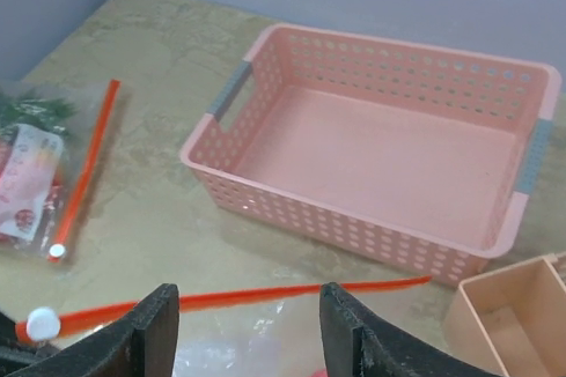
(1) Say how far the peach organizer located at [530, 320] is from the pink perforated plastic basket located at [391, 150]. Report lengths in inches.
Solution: about 8.7 in
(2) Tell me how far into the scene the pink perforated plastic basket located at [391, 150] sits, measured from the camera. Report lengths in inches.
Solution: about 19.2 in
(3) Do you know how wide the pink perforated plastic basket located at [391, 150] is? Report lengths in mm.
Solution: about 296 mm
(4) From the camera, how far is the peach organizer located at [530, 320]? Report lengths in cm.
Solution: about 35.5 cm
